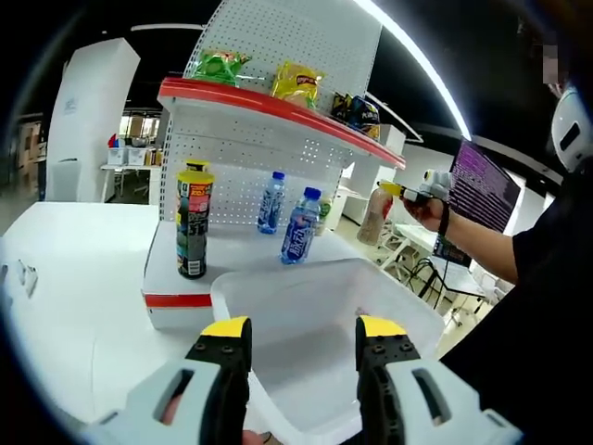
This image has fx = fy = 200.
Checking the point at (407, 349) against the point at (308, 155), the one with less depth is the point at (407, 349).
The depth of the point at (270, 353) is 15.6 in.
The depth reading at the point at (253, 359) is 14.5 in.
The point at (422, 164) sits 168.5 in from the camera.
